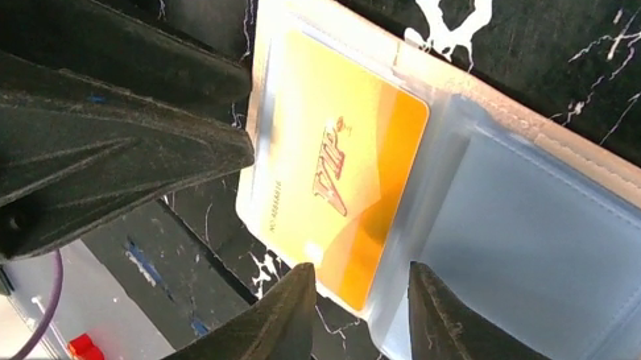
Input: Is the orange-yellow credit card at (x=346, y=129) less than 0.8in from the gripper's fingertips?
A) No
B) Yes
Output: A
